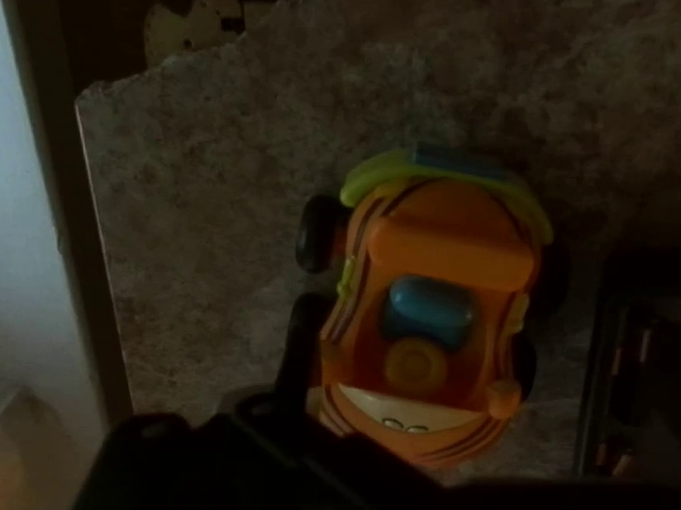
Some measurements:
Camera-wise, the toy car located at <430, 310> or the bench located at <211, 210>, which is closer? The toy car.
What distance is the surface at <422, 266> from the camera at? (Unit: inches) Around 6.8 in.
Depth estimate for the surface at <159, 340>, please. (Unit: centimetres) Around 27.8 cm.
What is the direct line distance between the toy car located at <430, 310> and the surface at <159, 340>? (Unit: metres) Around 0.145 m.
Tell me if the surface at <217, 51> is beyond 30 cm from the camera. No.
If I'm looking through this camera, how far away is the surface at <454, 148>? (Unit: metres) Around 0.219 m.
